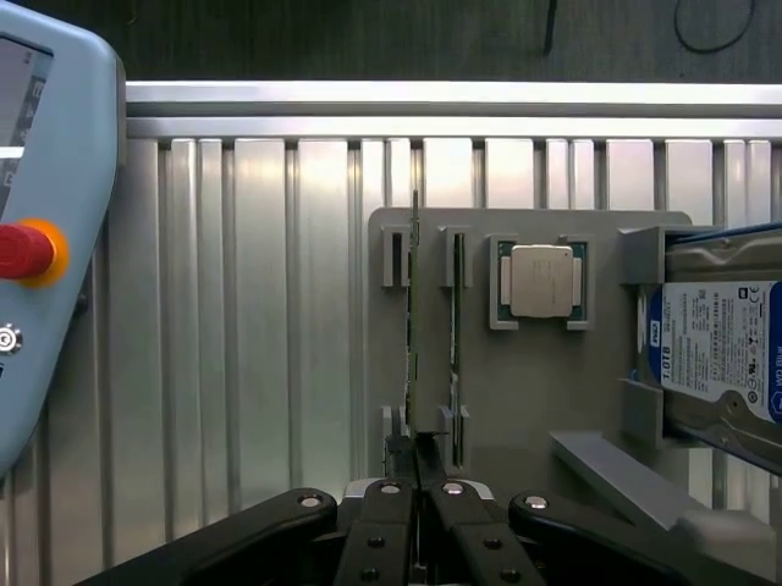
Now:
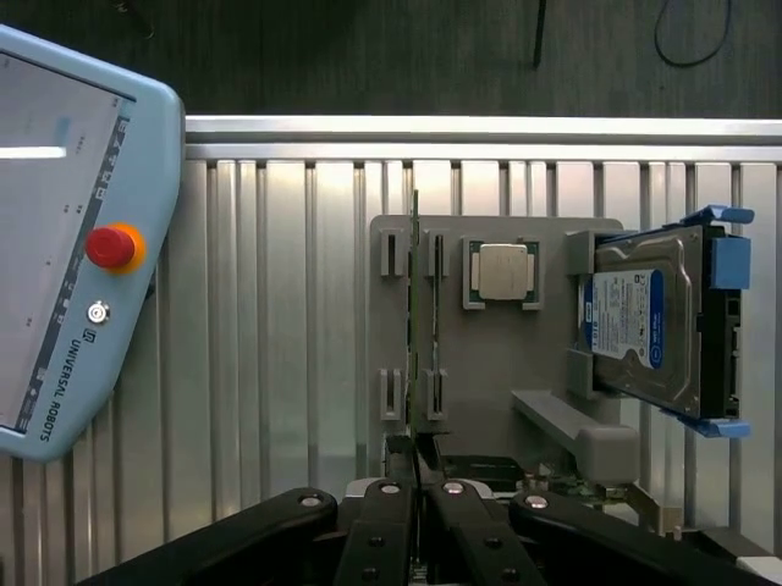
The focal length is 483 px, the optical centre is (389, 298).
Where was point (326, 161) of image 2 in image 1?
[312, 140]
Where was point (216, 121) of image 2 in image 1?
[170, 88]
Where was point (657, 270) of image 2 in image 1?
[779, 282]
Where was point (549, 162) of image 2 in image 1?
[597, 141]
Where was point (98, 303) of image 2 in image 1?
[7, 326]
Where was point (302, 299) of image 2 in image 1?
[282, 317]
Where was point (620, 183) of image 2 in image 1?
[686, 167]
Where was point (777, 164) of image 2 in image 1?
out of view
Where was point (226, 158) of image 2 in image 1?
[183, 135]
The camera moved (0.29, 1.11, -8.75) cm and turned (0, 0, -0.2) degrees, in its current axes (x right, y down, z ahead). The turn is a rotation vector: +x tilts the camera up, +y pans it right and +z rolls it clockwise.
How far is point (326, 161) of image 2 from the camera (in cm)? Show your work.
Same point in image 1: (312, 140)
Lens distortion: small
Without the rotation = (312, 140) rotated by (0, 0, 0.2) degrees = (313, 140)
Parallax in y = 140 - 161 = -21 px
Pixels from centre = 140 - 298 = -158 px
Depth = (focal length * move down - pixels from centre * move ahead) / parallax = (483 * 1.11 - (-158) * (-8.75)) / (-21) = (536.13 - 1382.5) / (-21) = -846.37 / (-21) = 40.3 cm
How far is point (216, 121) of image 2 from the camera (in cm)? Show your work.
Same point in image 1: (170, 88)
Lens distortion: small
Without the rotation = (170, 88) rotated by (0, 0, 0.2) degrees = (171, 87)
Parallax in x = 171 - 216 = -45 px
Pixels from centre = 171 - 389 = -218 px
Depth = (focal length * move right - pixels from centre * move ahead) / parallax = (483 * 0.29 - (-218) * (-8.75)) / (-45) = (140.07 - 1907.5) / (-45) = -1767.43 / (-45) = 39.3 cm
